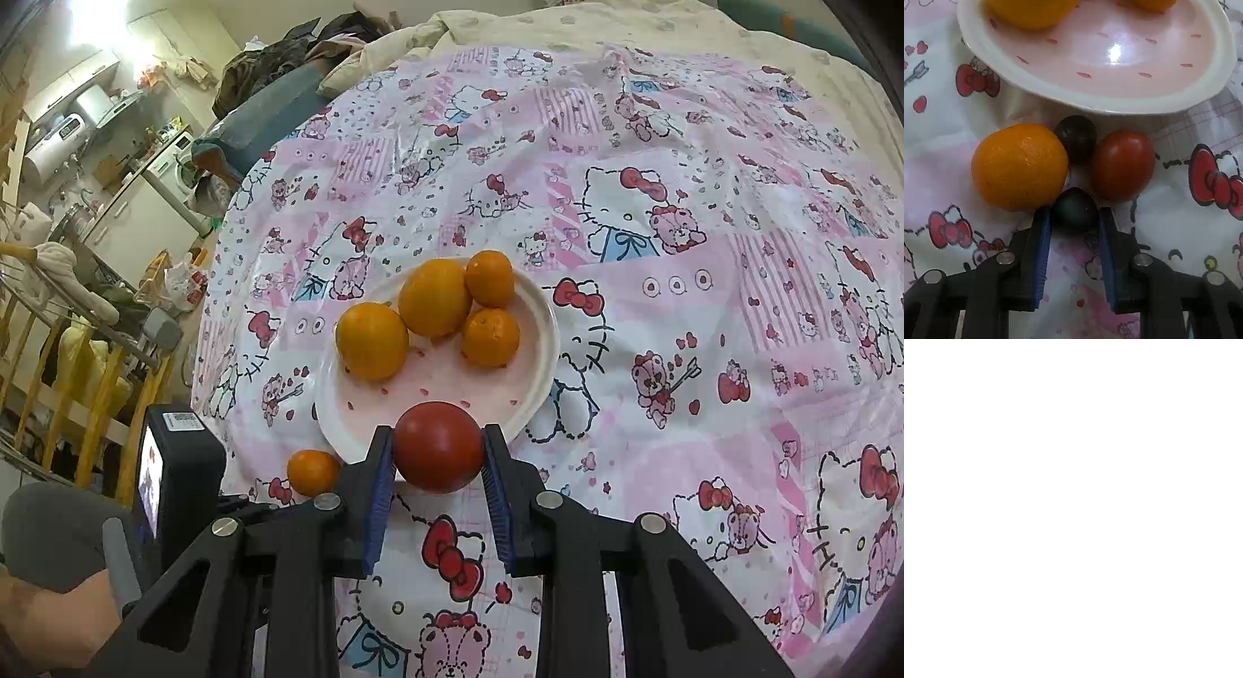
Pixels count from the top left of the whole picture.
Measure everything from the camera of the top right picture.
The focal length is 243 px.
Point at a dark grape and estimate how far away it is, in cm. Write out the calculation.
Pixel: (1074, 214)
Edge pixels: (1068, 231), (1085, 191)
Size in the image = √((1085 - 1068)² + (231 - 191)²) = 43 px
Actual size ≈ 2.1 cm
Distance = focal length × actual size / size in the image = 243 × 2.1 / 43 = 11.9 cm
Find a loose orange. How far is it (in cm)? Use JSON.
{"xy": [1019, 166], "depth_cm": 9.4}
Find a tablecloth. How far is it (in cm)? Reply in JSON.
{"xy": [1229, 214], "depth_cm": 12.9}
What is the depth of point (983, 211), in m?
0.116
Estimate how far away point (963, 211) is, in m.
0.113
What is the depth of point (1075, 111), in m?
0.133
